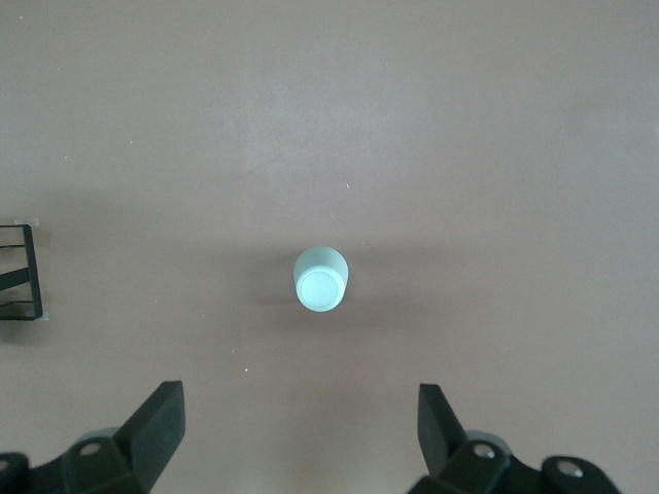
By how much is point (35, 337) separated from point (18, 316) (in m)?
0.038

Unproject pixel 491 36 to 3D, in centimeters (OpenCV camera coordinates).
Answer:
(20.1, -26.7, 49.8)

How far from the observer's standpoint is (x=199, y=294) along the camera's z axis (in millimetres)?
552

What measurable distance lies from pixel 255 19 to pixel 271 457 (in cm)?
60.9

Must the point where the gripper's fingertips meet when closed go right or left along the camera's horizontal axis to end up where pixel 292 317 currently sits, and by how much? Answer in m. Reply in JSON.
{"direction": "left", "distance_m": 0.044}

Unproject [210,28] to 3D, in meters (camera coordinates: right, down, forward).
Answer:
(-0.151, -0.274, 0.491)

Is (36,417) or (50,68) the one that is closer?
(50,68)

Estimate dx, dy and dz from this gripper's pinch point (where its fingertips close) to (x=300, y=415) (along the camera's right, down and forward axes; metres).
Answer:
(-0.036, 0.186, 0.422)

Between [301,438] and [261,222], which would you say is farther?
[301,438]

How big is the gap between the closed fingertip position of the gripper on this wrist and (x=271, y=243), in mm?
389

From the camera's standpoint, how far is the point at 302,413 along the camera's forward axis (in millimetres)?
585

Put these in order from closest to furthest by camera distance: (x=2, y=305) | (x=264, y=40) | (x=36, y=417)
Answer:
(x=264, y=40) → (x=2, y=305) → (x=36, y=417)

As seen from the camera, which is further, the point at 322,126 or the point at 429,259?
the point at 429,259

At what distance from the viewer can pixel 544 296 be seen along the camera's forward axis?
55.9cm

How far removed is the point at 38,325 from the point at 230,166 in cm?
35.6

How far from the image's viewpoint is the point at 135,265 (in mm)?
543

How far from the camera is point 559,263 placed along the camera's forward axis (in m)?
0.551

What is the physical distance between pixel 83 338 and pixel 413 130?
1.767 ft

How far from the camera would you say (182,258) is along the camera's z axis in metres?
0.542

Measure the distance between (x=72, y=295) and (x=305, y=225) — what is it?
13.34 inches

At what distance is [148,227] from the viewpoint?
534 millimetres

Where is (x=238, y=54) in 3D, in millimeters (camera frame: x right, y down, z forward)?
(-118, -244, 497)

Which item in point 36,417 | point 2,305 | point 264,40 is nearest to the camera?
point 264,40

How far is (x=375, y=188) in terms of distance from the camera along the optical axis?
1.737ft

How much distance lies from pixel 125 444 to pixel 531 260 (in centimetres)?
55.2

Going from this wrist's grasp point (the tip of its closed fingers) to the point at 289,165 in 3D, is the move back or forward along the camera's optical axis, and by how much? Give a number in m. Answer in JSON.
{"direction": "forward", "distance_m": 0.358}

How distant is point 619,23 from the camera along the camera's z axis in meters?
0.497
